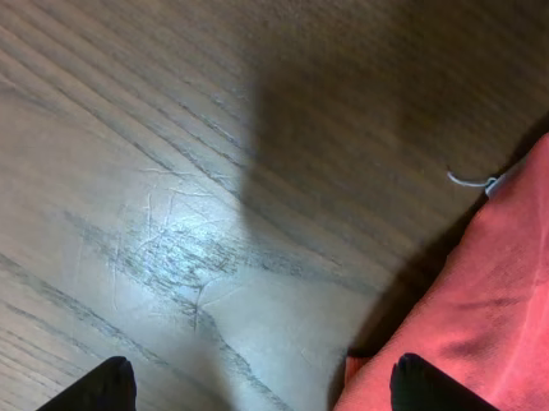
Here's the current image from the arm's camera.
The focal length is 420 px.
Would the gripper still be short of the red cloth at (536, 321) after advancing 6in in the direction it points? Return JSON. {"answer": false}
State the lateral offset of the red cloth at (536, 321) with respect to the gripper tips. Report lengths in inches. Return JSON. Use signs: + is right. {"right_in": 4.3}
